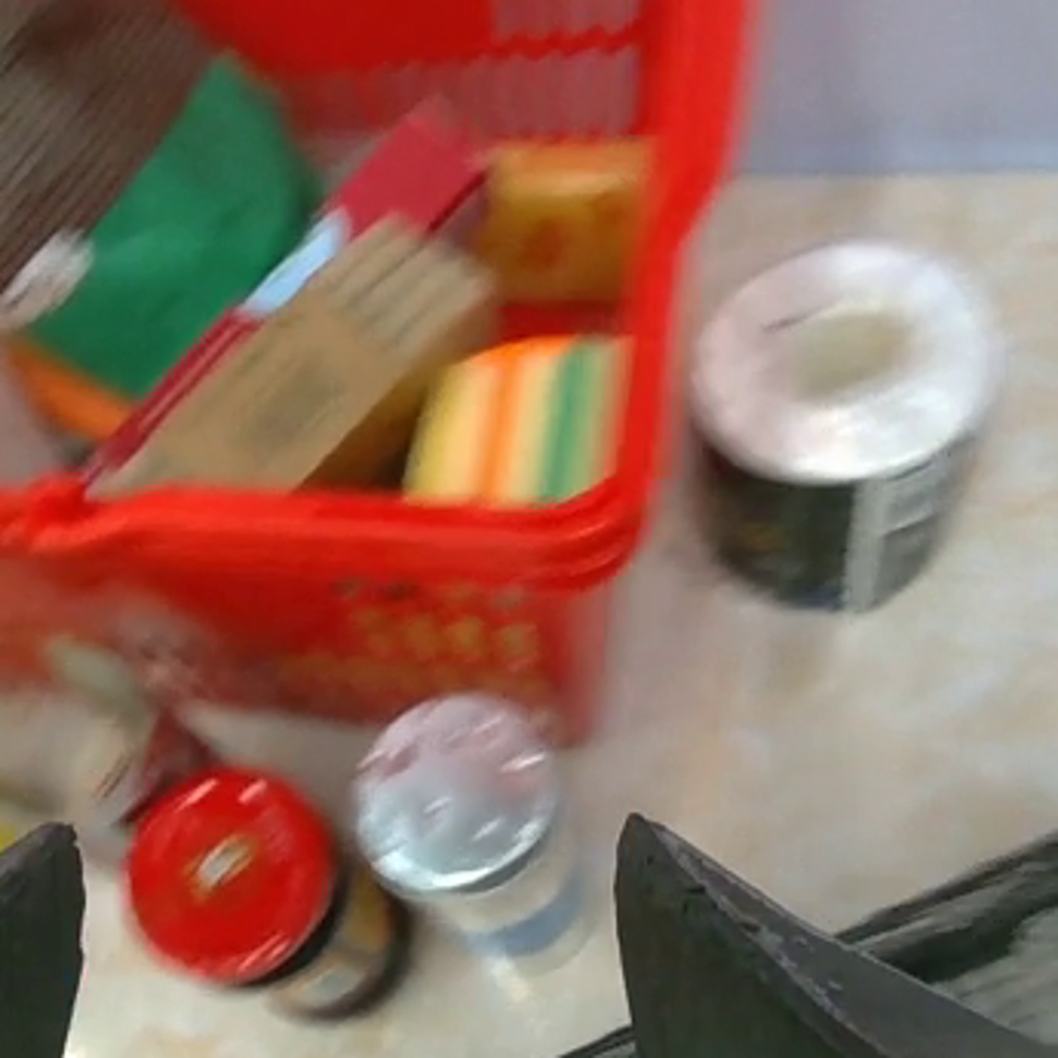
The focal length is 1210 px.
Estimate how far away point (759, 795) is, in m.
0.467
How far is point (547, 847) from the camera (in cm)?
34.4
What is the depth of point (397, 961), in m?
0.463
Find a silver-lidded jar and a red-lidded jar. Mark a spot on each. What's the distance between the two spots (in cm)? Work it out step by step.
Silver-lidded jar: at (461, 805), depth ≈ 33.6 cm
Red-lidded jar: at (249, 897), depth ≈ 35.8 cm
Difference across the image ≈ 6.8 cm
Depth difference = 35.8 - 33.6 = 2.2 cm
Straight-line distance = √(difference across the image² + depth difference²) = √(6.8² + 2.2²) = 7.1 cm
